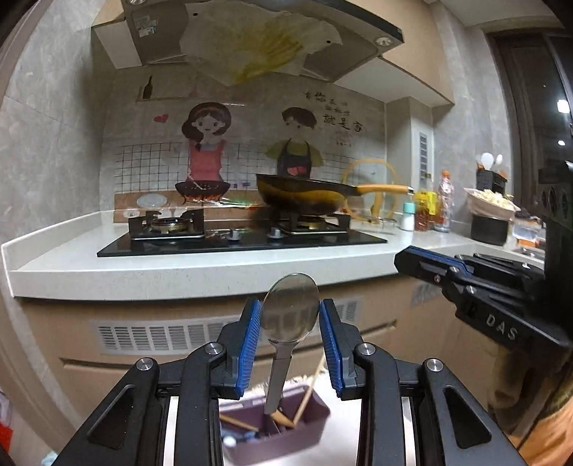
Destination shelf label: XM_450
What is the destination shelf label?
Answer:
The destination shelf label is XM_450.
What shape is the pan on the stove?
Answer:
Round and shallow
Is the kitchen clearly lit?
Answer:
Yes, the kitchen is lit well enough to see the counter and stove clearly.
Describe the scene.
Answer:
A robot gripper with blue fingertips is in a kitchen, by a metal utensil with a rounded head above a purple holder. Behind it, a black pan with a yellow handle sits on a stove set into a pale counter. Cartoon figures decorate the wall, and a second robot arm is visible on the right.
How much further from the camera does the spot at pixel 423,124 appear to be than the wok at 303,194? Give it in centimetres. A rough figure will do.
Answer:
About 37 centimeters.
